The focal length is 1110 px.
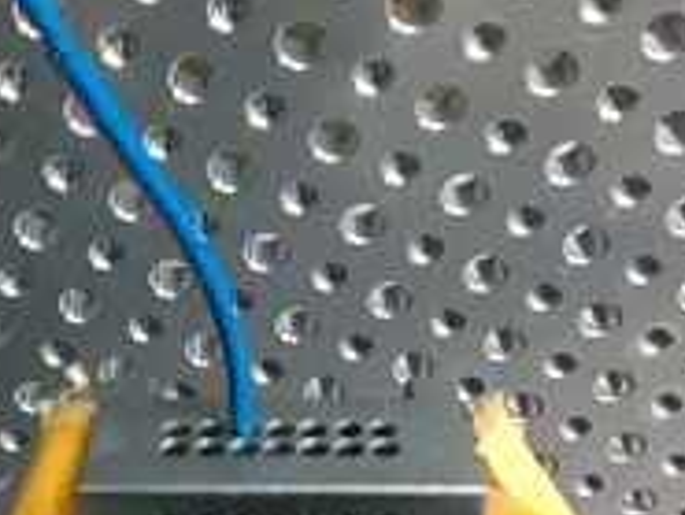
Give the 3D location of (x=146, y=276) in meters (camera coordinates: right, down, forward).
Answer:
(-0.039, 0.004, 0.222)

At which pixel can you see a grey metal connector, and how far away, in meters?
[283,487], 0.111 meters

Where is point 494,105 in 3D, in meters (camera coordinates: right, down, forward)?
(0.027, -0.028, 0.206)

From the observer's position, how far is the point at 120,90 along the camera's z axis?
197 millimetres

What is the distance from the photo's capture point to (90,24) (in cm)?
19.0

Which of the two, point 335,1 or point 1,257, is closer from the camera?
point 335,1

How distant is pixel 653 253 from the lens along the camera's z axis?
22.9 centimetres

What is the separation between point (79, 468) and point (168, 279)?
10.9 cm

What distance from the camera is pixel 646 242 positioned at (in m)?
0.23

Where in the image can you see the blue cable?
(87,94)

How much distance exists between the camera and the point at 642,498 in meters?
0.28

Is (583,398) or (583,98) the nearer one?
(583,98)

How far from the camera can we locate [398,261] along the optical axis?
22.5cm

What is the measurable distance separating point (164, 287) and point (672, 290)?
0.342 feet

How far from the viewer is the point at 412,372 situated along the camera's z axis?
9.63 inches

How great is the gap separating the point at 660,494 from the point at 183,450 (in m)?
0.18

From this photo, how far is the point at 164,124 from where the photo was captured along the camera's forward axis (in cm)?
20.2

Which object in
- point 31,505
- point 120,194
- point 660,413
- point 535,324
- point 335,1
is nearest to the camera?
point 31,505

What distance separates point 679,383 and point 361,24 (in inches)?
4.46
